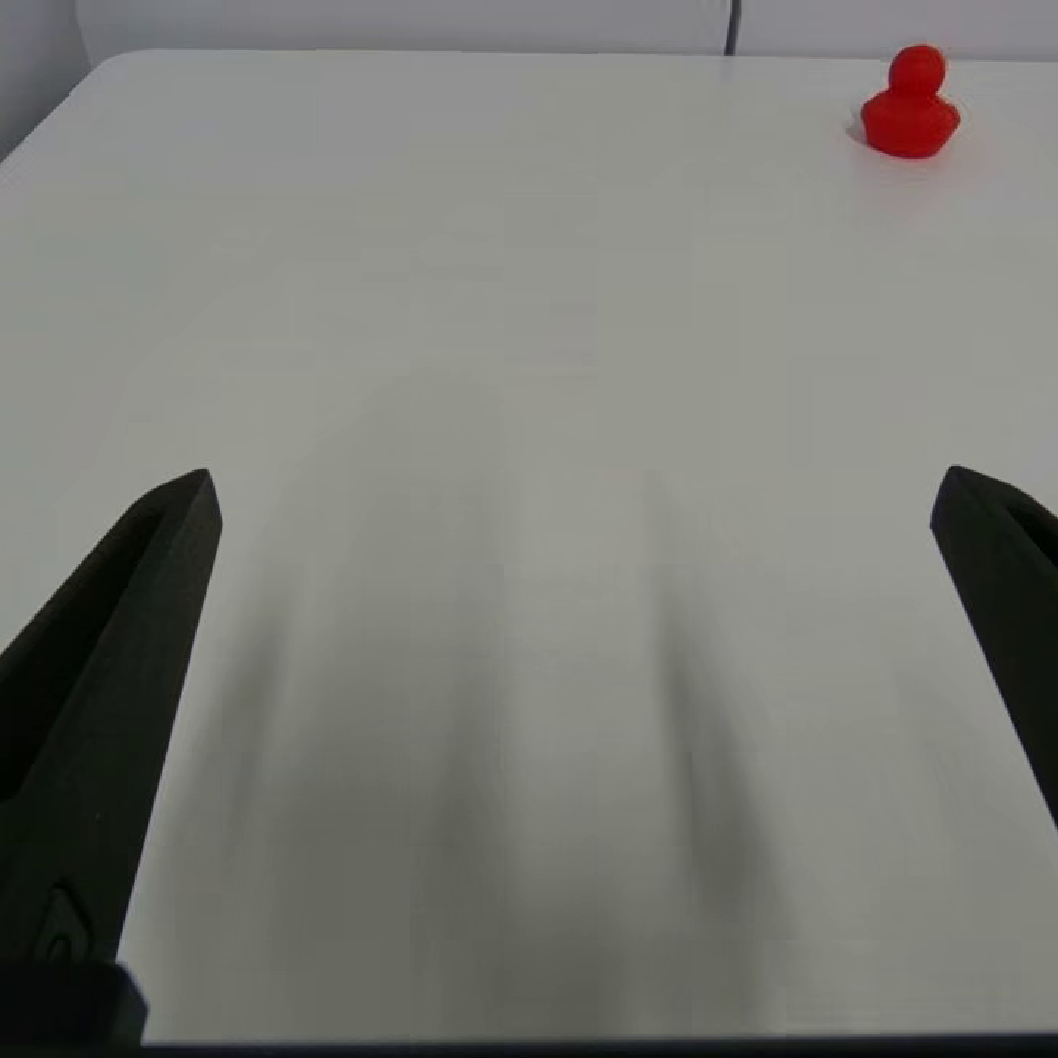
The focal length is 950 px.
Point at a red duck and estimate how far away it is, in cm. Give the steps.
Location: (907, 108)
Opposite edges: (887, 86), (954, 131)
Size in the image = sqrt((954 - 887)^2 + (131 - 86)^2) = 81 px
Actual size ≈ 3.9 cm
Depth = focal length * actual size / size in the image = 950 * 3.9 / 81 = 45.7 cm
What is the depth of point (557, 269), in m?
0.384
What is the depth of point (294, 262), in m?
0.387
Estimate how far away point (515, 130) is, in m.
0.487
